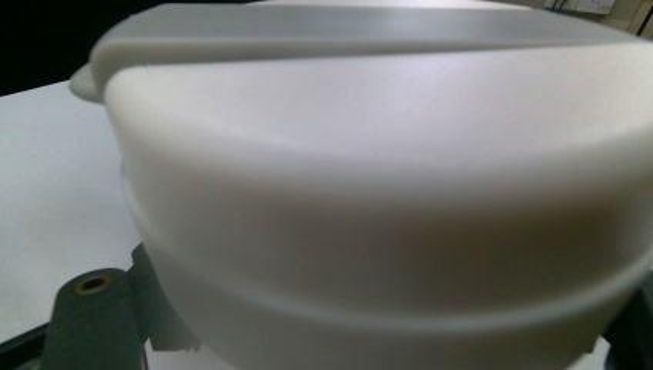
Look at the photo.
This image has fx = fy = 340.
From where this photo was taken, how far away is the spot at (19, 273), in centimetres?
Roughly 15.9 cm.

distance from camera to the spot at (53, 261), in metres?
Roughly 0.164 m.

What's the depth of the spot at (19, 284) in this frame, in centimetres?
Roughly 15.4 cm.

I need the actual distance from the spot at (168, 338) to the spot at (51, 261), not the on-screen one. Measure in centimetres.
Roughly 14.2 cm.

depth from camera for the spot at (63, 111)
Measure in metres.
Roughly 0.296 m.

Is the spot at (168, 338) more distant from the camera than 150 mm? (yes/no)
No.

